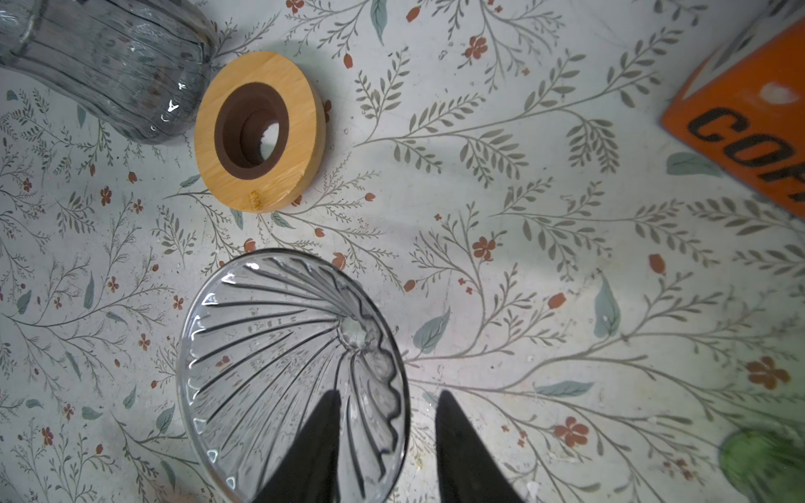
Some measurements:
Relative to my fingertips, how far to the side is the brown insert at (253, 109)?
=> Compared with the fingertips, the brown insert at (253, 109) sits off to the side by 92 mm to the left.
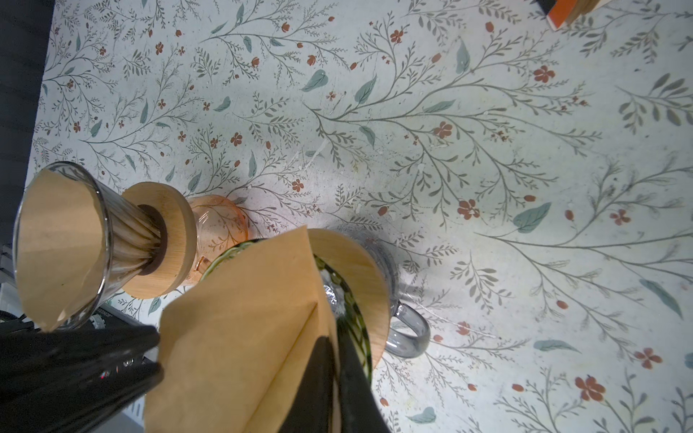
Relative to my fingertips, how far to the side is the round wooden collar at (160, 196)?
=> Compared with the fingertips, the round wooden collar at (160, 196) sits off to the side by 153 mm to the left.
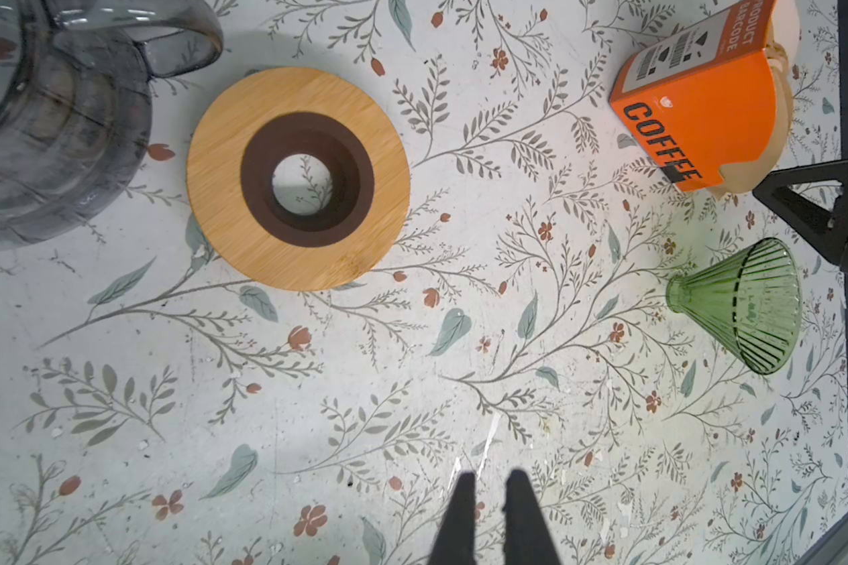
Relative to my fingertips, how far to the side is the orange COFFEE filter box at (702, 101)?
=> Compared with the fingertips, the orange COFFEE filter box at (702, 101) sits off to the side by 147 mm to the right.
